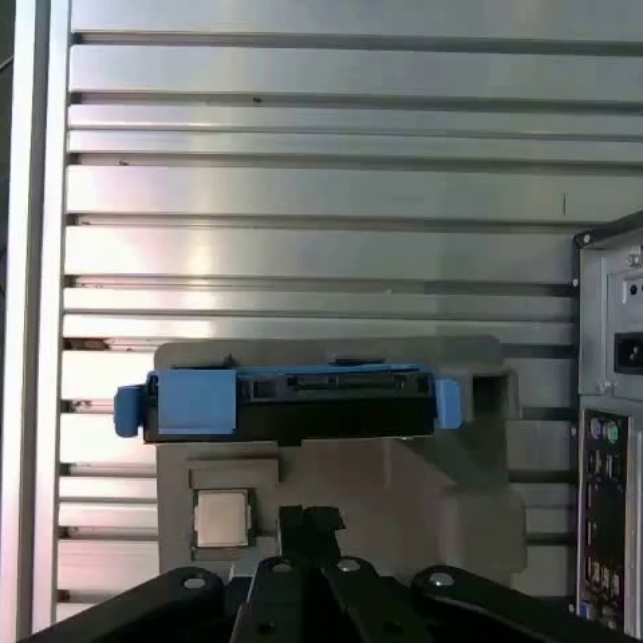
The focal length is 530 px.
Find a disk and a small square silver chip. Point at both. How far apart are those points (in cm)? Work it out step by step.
Disk: pixel (288, 403), depth: about 18.3 cm
Small square silver chip: pixel (223, 517), depth: about 31.7 cm
Gap in the image plane: about 9.4 cm
Depth gap = 31.7 - 18.3 = 13.4 cm
Straight-line distance = sqrt(gap in the image plane^2 + depth gap^2) = sqrt(9.4^2 + 13.4^2) = 16.4 cm
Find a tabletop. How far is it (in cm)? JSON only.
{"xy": [315, 176], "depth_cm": 34.3}
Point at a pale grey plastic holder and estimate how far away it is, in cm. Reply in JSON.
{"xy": [456, 462], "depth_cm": 32.8}
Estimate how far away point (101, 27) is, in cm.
34.6
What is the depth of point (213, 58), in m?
0.346
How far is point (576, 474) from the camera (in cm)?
33.7
